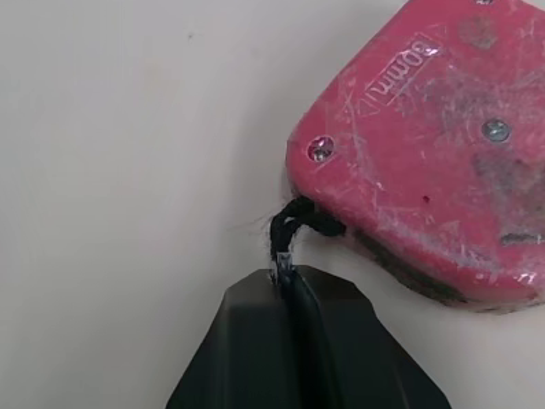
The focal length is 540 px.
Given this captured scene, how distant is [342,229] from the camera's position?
10.6 centimetres

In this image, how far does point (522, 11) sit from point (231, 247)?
76 mm

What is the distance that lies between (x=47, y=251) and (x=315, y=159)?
6.4 centimetres

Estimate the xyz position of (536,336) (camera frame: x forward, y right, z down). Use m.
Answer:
(0.110, 0.052, 0.026)

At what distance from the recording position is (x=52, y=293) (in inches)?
4.51

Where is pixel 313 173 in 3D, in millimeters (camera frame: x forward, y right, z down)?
(102, 7, -6)

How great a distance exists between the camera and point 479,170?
3.97 inches

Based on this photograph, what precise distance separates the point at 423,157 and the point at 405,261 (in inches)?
0.77

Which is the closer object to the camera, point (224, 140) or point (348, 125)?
point (348, 125)

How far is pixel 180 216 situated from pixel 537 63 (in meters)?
0.079

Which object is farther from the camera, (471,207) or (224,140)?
(224,140)

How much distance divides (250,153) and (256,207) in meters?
0.015

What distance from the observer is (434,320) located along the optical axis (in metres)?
0.112

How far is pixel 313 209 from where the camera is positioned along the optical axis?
105mm

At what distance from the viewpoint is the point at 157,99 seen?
0.453 ft

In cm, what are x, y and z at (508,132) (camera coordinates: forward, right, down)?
(10.4, 4.3, -1.3)

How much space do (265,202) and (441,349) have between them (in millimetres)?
48

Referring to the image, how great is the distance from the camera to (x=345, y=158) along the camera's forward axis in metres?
0.103

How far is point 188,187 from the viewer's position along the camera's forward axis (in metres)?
0.126

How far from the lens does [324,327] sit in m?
0.071
